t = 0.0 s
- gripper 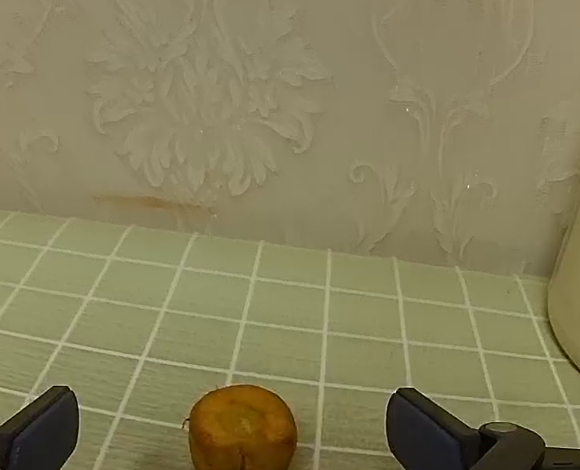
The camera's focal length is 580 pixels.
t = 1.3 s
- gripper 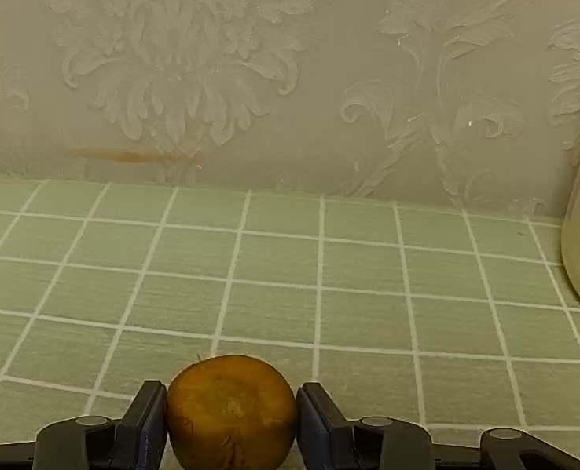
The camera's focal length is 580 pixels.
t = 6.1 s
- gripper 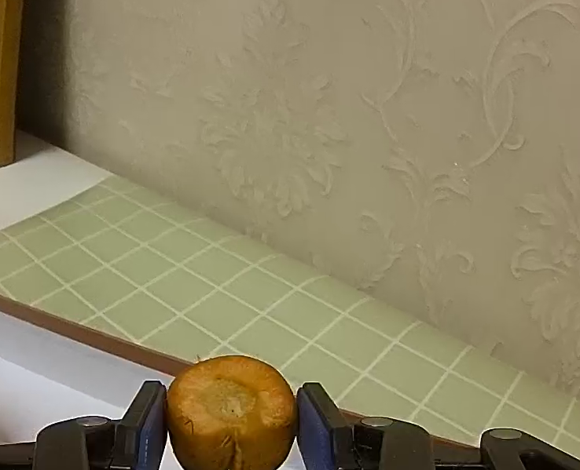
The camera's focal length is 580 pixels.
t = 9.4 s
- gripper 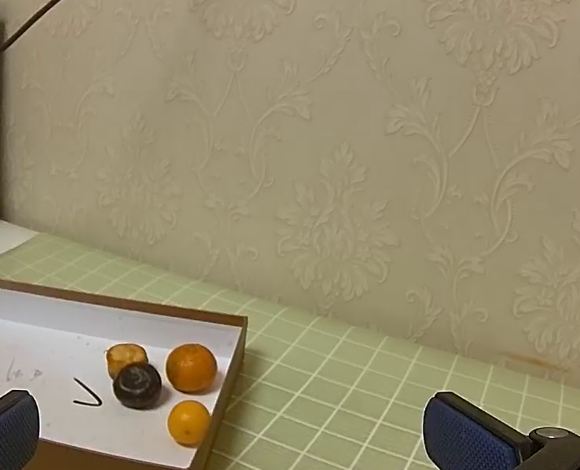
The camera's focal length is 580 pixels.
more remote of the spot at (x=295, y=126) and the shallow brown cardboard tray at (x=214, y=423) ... spot at (x=295, y=126)
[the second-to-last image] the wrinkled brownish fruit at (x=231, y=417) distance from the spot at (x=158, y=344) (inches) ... 8.4
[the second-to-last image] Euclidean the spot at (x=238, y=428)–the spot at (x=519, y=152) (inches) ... 10.4
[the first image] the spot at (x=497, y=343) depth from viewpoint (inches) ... 10.9
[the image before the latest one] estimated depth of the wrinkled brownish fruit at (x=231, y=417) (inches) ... 5.2
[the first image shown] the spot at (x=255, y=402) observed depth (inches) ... 7.7
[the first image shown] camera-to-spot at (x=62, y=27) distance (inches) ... 12.2
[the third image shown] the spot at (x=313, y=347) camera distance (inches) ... 13.5
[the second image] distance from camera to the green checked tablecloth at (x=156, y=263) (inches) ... 10.1
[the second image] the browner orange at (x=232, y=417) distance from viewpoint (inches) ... 5.2
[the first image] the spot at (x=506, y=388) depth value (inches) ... 9.8
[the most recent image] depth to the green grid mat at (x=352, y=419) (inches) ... 18.5
